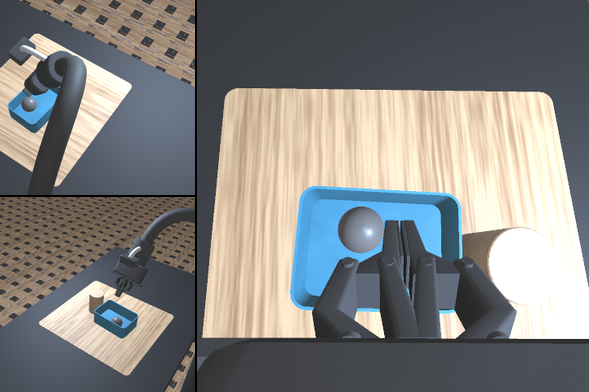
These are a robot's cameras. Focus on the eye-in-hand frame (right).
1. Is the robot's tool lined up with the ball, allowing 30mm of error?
No
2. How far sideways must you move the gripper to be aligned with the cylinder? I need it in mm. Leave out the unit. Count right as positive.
+87
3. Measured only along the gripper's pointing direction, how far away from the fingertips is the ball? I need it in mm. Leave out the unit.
71
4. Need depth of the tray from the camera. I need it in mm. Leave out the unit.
263
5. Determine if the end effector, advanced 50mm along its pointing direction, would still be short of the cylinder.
No
